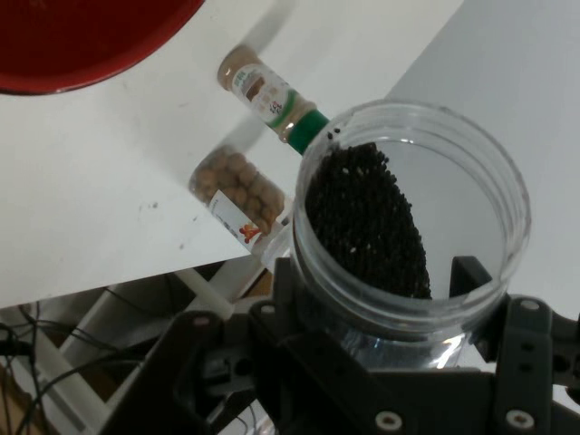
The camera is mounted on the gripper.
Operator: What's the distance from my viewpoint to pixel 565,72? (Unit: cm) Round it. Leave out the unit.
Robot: 88
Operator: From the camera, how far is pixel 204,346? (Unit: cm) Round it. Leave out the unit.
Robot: 13
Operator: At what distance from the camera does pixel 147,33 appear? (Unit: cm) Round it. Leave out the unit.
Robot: 25
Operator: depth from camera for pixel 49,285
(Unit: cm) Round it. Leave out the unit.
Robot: 46
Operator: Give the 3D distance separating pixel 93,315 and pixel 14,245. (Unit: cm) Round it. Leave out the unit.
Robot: 110
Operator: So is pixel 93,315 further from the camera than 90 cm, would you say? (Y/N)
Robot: Y.
